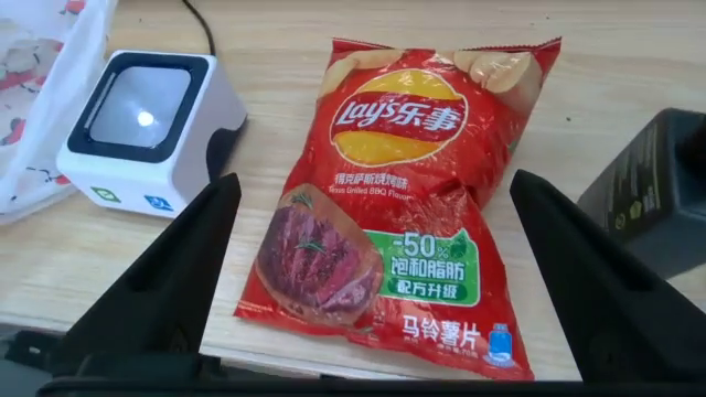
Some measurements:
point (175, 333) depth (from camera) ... 8 cm.
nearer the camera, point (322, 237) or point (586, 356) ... Point (586, 356).
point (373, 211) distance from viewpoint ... 19 cm.
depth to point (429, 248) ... 18 cm.
